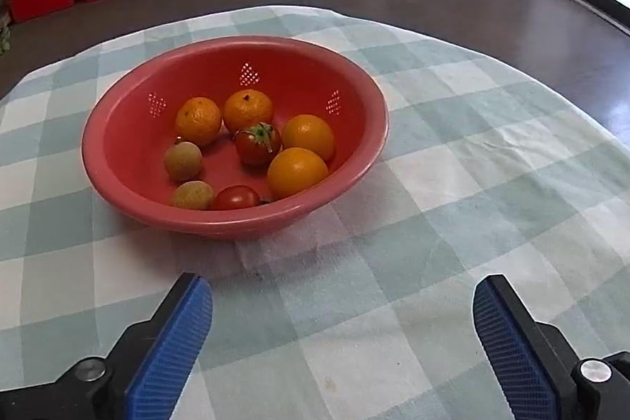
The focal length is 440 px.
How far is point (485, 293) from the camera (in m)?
0.11
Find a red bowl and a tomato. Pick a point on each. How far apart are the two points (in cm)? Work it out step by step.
Red bowl: pixel (128, 133), depth ≈ 28.1 cm
Tomato: pixel (258, 143), depth ≈ 28.8 cm
Gap across the image ≈ 9.4 cm
Depth gap = 28.8 − 28.1 = 0.7 cm
Distance = √(gap across the image² + depth gap²) = √(9.4² + 0.7²) = 9.4 cm
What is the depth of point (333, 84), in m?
0.32
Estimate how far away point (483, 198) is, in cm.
29.9
